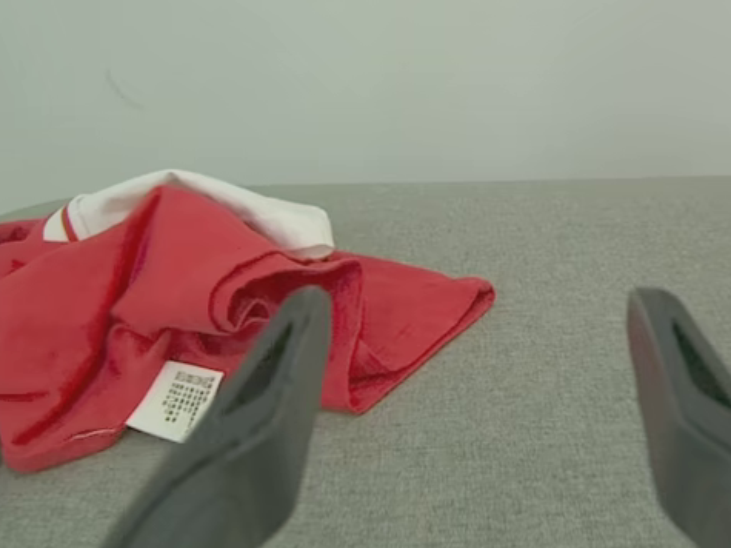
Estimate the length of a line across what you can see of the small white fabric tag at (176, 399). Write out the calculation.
Real span ~ 2.6 cm
Edges: (153, 434), (198, 367)
Span in pixels = sqrt((198 - 153)**2 + (434 - 367)**2) = 81 px
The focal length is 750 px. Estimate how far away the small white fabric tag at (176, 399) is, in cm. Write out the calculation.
Depth = focal length * real span / span in pixels = 750 * 2.6 / 81 = 24.1 cm
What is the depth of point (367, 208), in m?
0.420
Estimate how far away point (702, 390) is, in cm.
8.7
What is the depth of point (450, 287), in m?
0.318
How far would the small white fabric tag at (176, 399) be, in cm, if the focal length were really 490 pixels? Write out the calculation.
Depth = focal length * real span / span in pixels = 490 * 2.6 / 81 = 15.7 cm
